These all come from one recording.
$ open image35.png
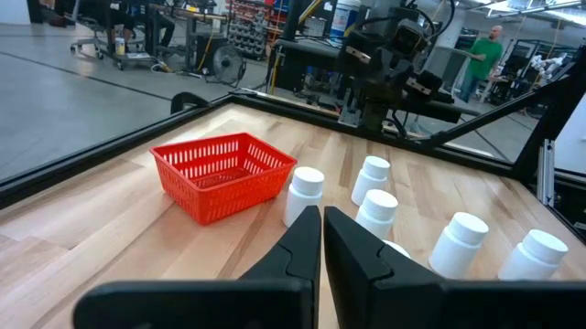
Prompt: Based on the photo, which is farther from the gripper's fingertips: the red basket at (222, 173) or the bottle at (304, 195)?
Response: red basket

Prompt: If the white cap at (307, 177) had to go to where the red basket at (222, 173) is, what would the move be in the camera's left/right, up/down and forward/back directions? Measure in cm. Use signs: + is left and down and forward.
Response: [+13.7, -0.2, +13.8]

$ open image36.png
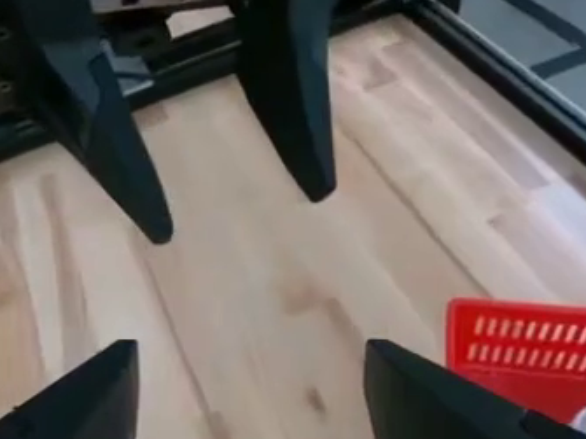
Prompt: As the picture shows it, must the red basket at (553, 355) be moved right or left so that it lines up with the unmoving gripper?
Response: left

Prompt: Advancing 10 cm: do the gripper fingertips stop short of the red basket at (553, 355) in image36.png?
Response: Yes.

